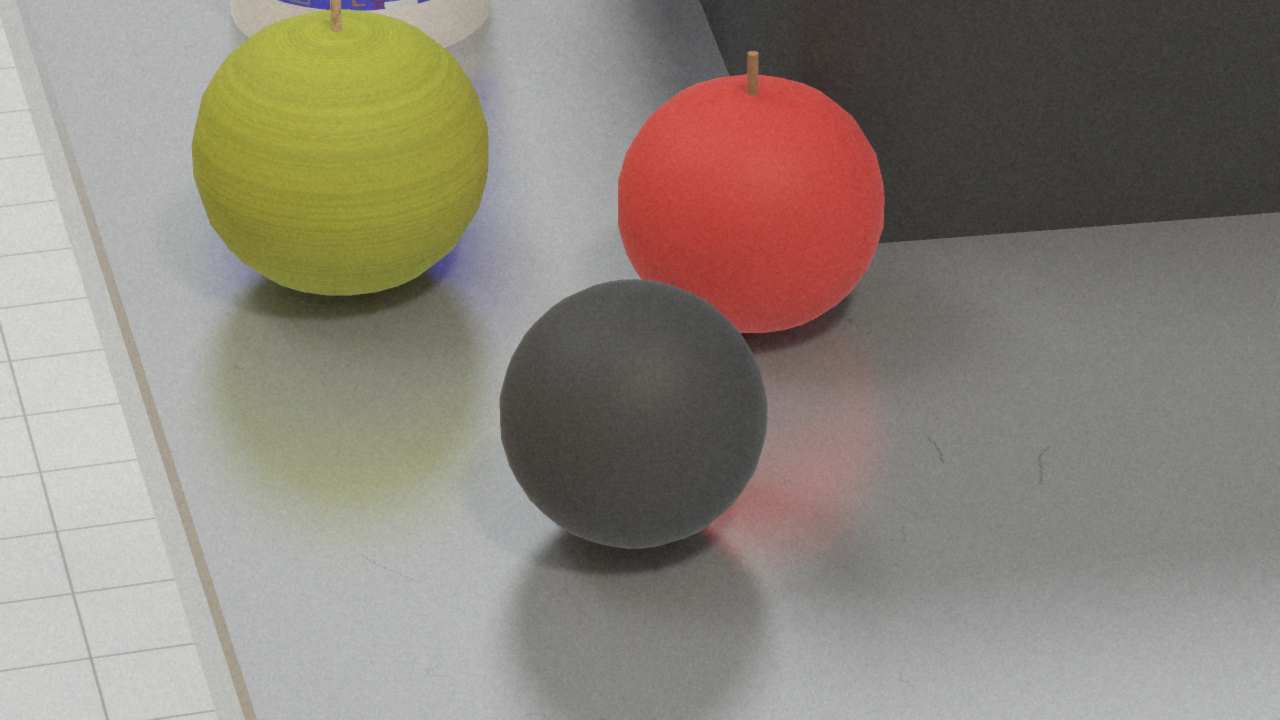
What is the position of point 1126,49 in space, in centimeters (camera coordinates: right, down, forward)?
(11.5, -7.3, 103.8)

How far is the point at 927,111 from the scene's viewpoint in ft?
3.41

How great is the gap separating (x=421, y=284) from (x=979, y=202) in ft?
0.44

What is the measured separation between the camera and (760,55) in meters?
1.08

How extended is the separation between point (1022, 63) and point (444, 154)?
14.0 cm

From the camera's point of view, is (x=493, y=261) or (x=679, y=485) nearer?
(x=679, y=485)

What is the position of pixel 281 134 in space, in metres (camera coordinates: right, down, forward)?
(-0.081, -0.051, 0.993)

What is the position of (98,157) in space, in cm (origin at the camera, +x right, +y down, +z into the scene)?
(-13.4, -5.0, 109.1)

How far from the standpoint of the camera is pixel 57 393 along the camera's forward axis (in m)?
2.29

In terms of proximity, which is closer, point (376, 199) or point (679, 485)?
point (679, 485)

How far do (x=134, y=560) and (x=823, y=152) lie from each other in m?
1.21

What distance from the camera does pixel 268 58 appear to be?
1.00 meters

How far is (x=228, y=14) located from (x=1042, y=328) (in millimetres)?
260

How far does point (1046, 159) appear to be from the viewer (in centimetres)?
105.0

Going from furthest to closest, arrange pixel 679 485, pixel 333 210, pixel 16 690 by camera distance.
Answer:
pixel 16 690 → pixel 333 210 → pixel 679 485

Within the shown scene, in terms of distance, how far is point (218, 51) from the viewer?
1.14m

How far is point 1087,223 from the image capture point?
106.1 centimetres

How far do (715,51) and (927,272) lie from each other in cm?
12.6

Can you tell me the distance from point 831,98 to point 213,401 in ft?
0.53

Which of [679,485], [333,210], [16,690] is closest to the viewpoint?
[679,485]

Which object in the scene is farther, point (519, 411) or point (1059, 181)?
point (1059, 181)

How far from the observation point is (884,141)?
40.96 inches

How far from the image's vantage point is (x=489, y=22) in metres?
1.16
